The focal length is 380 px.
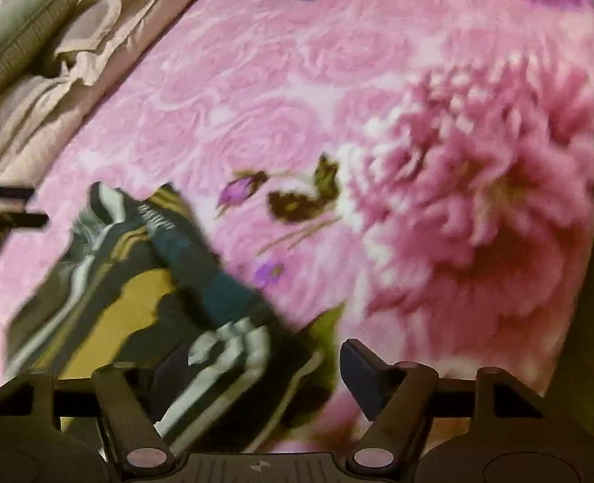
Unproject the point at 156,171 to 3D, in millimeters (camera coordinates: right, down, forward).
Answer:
(-146, -74, 383)

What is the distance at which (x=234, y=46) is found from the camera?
17.69 inches

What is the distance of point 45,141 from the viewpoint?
56.1 cm

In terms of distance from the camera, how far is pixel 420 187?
231mm

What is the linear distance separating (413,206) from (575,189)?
0.102 metres

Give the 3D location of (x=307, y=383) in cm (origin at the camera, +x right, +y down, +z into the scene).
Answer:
(0.7, 7.9, 20.6)

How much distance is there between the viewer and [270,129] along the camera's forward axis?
32.5cm

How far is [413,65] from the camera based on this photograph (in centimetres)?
28.2

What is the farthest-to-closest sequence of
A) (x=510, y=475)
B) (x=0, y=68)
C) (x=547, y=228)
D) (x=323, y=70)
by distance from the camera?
(x=0, y=68) → (x=323, y=70) → (x=547, y=228) → (x=510, y=475)

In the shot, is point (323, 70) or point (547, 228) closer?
point (547, 228)

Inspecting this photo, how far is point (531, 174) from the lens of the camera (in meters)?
0.195

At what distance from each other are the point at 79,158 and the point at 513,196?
56.5 cm

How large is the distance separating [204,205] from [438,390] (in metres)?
0.268

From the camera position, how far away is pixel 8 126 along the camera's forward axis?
20.47 inches

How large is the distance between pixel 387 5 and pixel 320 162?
0.212m

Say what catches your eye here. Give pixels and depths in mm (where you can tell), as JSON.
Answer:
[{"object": "green pillow", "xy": [18, 34], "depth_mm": 490}, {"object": "garment", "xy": [137, 288]}, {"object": "beige quilt", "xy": [116, 15], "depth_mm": 542}]

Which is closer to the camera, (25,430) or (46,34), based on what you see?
(25,430)

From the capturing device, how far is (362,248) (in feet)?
0.764
